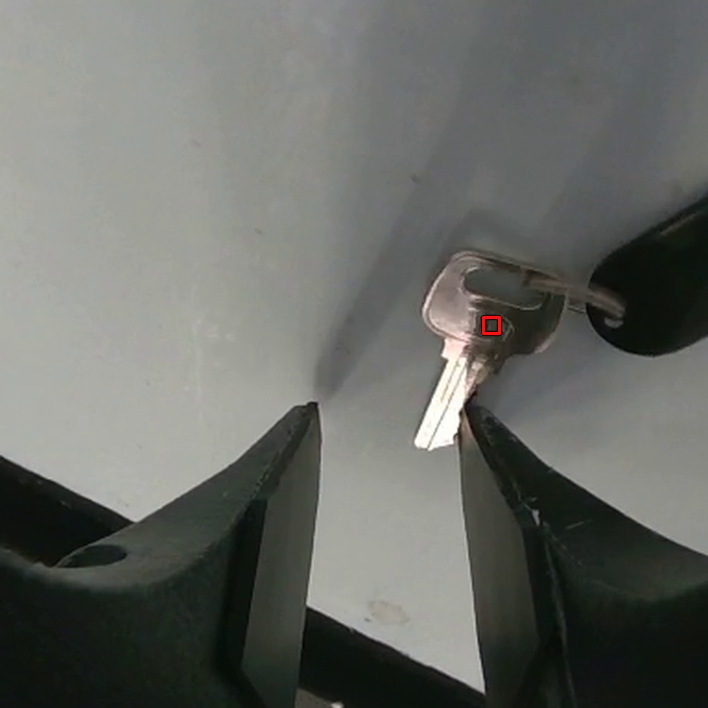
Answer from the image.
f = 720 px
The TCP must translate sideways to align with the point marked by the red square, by 1.9 cm to the right.
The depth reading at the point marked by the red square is 13.4 cm.
